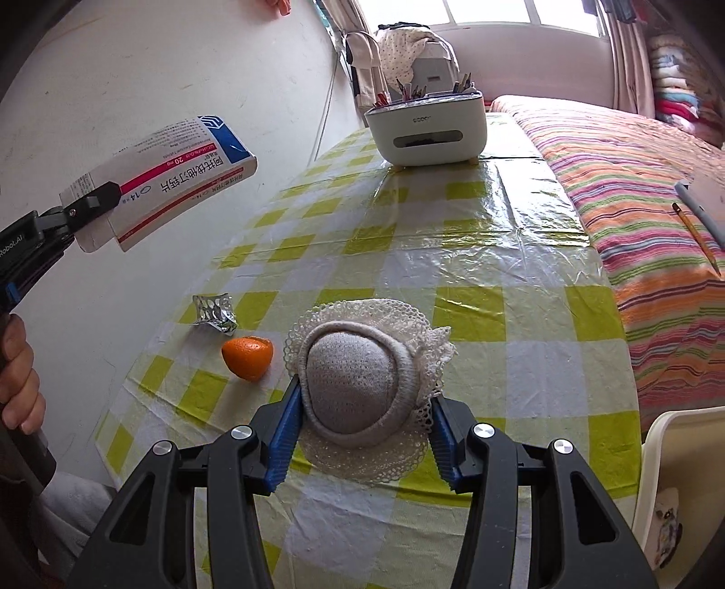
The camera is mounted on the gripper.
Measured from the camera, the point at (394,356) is 0.10 metres away.
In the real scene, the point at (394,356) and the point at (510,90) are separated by 2.76 metres, point to point.
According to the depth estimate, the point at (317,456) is 0.10 metres from the camera.
